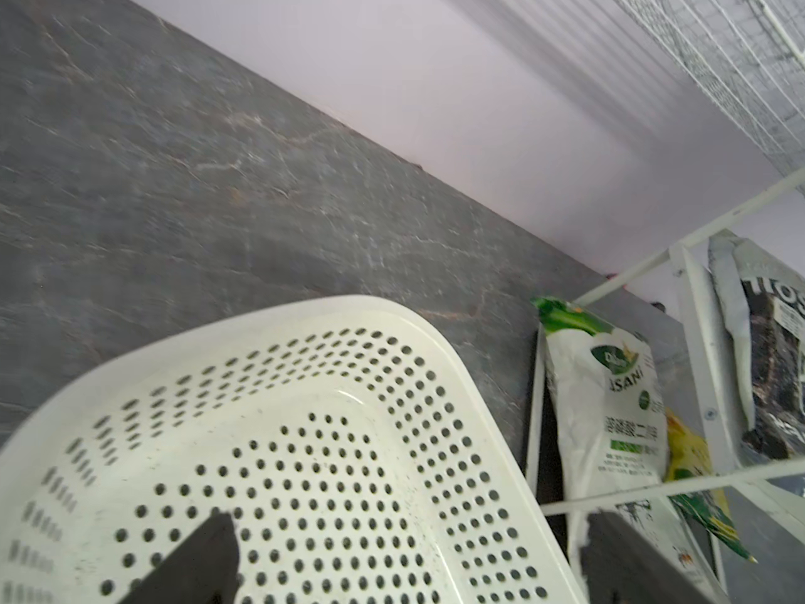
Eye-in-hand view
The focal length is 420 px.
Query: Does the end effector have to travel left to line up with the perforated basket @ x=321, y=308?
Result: yes
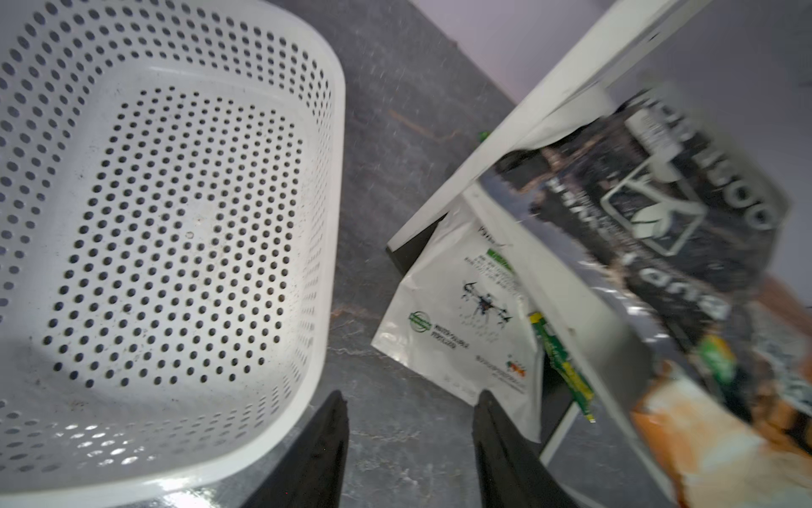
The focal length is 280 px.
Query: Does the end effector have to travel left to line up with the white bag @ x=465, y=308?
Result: no
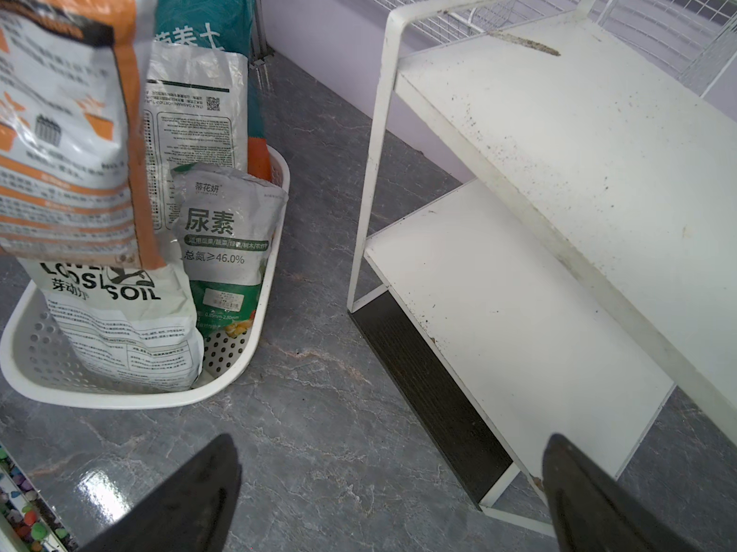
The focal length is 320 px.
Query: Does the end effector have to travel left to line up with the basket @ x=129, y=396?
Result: yes
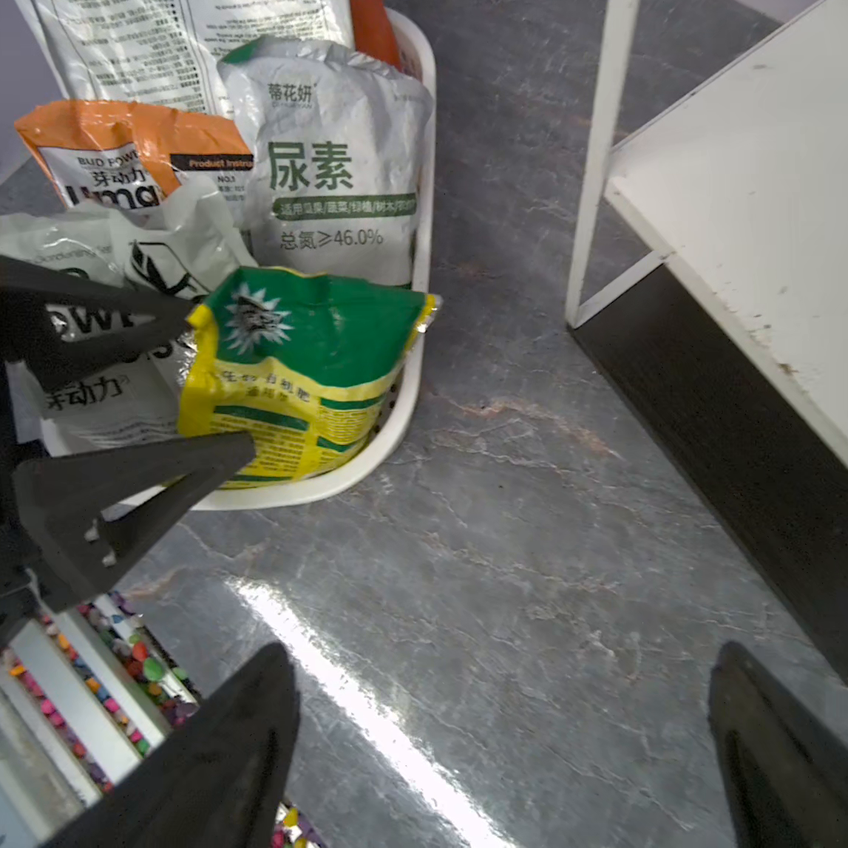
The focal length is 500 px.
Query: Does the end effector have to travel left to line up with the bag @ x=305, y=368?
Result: yes
